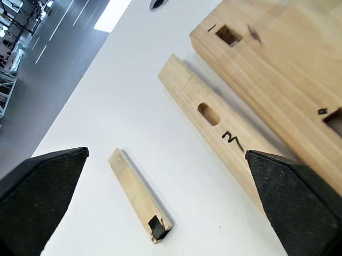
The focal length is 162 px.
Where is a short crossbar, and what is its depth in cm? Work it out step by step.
Location: (140, 195)
Edge pixels: (129, 200), (150, 189)
Size in pixels = √((150 - 129)² + (200 - 189)²) = 24 px
Actual size ≈ 2.7 cm
Distance from the camera = focal length · actual size / size in pixels = 162 · 2.7 / 24 = 18.2 cm
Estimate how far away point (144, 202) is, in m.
0.18
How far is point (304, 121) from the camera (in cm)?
11.3
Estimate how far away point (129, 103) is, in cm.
27.5
